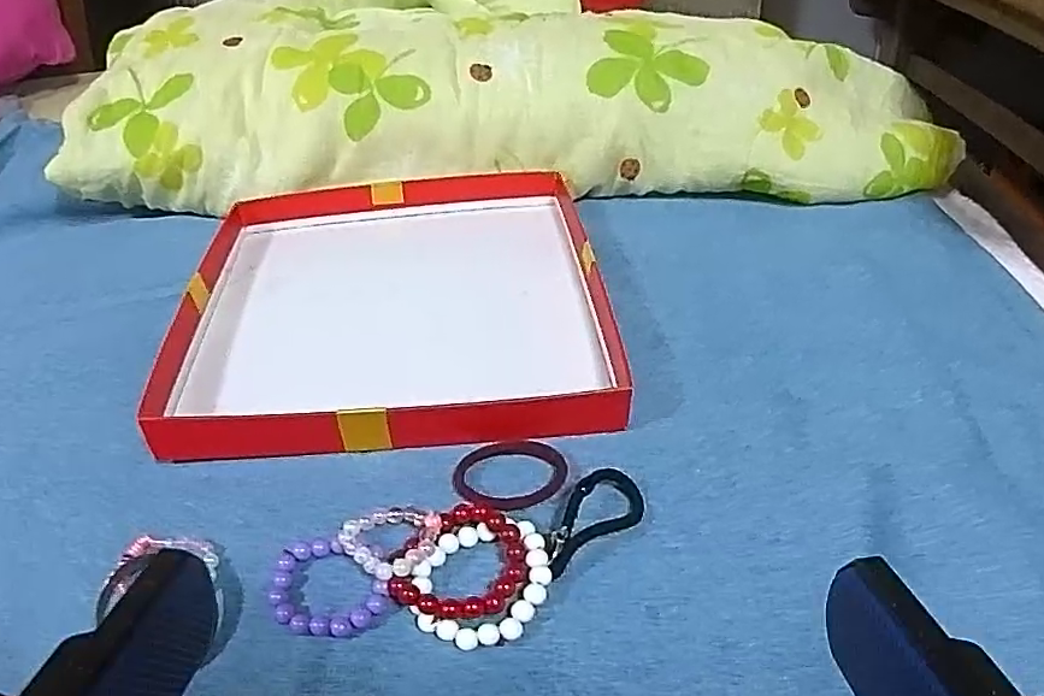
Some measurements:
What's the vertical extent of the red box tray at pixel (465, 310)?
1.3 in.
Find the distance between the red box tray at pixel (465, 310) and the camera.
18.6 in.
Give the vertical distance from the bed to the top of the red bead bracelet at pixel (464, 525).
0.8 in.
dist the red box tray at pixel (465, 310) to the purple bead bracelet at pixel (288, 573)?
8.5 in.
